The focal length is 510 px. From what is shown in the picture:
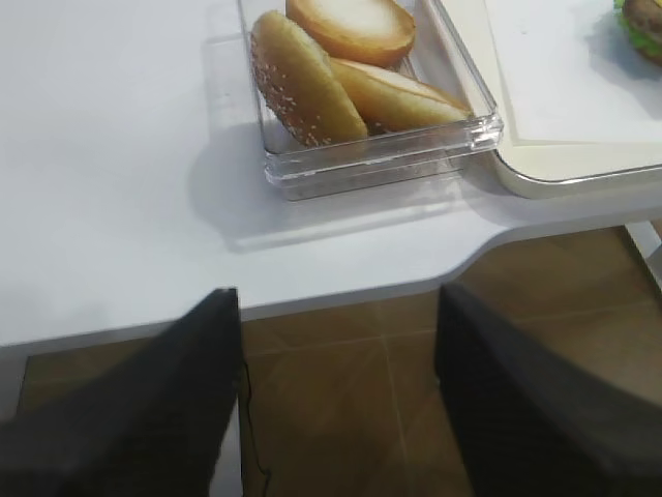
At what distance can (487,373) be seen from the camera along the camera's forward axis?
0.086 metres

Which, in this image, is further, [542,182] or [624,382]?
[624,382]

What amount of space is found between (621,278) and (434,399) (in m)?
0.536

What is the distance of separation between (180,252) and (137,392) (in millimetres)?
239

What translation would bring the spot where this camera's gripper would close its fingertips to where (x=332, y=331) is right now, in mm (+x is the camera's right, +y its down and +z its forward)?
(0, 211, 1010)

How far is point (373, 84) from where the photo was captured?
27.4 centimetres

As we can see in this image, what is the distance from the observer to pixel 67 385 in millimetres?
1075

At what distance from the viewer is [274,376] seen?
1.083 metres

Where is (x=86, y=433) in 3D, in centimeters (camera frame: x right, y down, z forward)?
(-2.9, 2.5, 6.1)

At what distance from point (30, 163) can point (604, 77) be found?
1.330ft

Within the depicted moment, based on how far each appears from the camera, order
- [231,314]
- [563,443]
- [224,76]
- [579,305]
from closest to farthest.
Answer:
1. [563,443]
2. [231,314]
3. [224,76]
4. [579,305]

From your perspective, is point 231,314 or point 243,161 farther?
point 243,161

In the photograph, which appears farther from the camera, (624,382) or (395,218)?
(624,382)

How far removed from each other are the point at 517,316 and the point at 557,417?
117.0 centimetres

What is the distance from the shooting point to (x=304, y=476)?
98.2cm

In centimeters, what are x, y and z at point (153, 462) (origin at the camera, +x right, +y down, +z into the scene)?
(-2.4, 3.2, 6.9)

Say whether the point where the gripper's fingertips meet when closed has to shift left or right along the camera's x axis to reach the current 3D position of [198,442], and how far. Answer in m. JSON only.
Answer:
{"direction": "left", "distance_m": 0.025}

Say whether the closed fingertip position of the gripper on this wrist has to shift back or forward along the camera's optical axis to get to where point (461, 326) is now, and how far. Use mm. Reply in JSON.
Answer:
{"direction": "back", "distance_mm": 22}

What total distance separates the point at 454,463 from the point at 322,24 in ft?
2.989

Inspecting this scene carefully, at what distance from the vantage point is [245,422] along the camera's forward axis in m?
1.040

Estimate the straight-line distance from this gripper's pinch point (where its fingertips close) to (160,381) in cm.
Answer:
5.2

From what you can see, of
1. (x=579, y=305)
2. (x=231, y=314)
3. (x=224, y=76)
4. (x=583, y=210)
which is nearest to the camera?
(x=231, y=314)

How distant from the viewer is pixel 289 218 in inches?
12.34

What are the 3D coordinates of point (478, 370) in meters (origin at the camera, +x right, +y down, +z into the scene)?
(0.026, 0.026, 0.091)

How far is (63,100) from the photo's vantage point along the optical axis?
381 mm

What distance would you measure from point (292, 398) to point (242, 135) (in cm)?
82.3

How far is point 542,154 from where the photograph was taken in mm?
328
